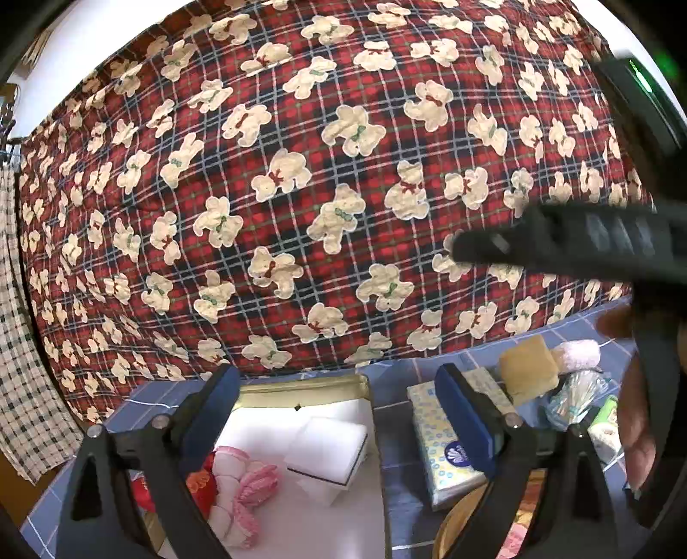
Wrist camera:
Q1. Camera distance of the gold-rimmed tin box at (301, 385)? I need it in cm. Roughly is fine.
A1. ~31 cm

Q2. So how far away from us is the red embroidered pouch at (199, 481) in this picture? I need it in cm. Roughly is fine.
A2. ~15 cm

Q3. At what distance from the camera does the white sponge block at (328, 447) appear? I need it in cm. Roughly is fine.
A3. ~19 cm

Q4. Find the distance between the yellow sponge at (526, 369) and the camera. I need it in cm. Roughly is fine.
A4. ~22 cm

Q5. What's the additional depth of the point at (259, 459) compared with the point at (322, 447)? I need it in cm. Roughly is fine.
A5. ~5 cm

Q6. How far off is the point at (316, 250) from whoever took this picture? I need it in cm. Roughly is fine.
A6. ~33 cm

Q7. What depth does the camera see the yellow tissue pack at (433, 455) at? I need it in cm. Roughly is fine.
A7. ~17 cm

